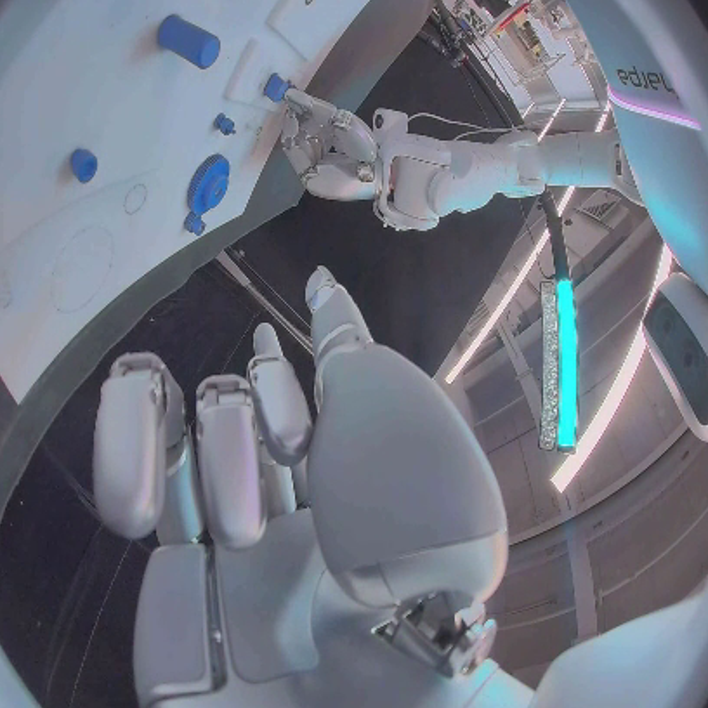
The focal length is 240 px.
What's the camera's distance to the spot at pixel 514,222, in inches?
Approximately 48.2 inches.

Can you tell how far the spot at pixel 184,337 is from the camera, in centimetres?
It's roughly 64.4 centimetres from the lens.

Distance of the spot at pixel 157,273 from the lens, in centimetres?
The spot at pixel 157,273 sits about 22.5 centimetres away.

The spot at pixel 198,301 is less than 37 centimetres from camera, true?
no

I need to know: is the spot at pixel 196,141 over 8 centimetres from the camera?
yes

